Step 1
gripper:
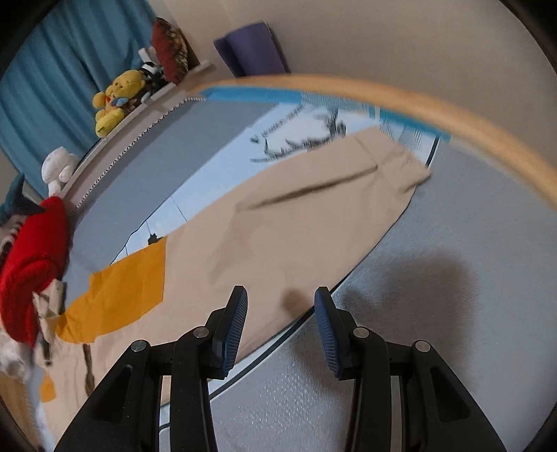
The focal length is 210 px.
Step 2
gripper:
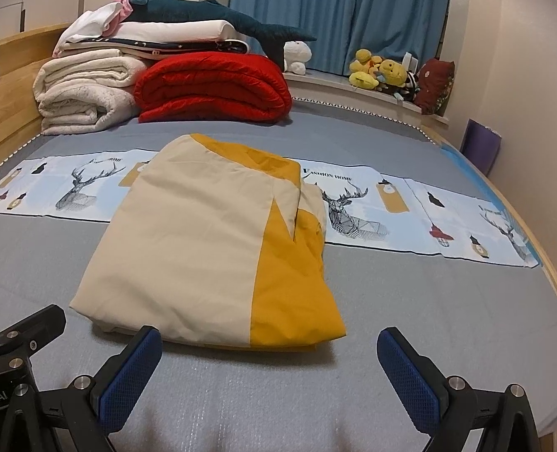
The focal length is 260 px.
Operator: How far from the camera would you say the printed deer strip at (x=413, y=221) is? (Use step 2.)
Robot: 524 mm
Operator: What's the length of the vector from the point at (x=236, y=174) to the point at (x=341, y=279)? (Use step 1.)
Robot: 216 mm
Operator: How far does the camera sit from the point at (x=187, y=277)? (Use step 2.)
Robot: 247 mm
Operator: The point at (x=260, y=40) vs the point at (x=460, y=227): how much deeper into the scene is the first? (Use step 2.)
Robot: 342 mm
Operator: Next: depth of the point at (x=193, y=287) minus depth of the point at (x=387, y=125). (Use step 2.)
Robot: -962 mm
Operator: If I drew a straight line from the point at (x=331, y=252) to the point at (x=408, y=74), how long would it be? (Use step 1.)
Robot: 637 mm
